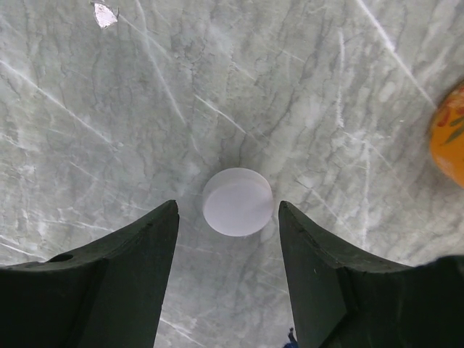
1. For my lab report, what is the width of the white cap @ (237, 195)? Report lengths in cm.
I'd estimate 3.6 centimeters.
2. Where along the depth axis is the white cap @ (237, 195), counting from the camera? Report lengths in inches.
The white cap @ (237, 195) sits about 5.6 inches away.
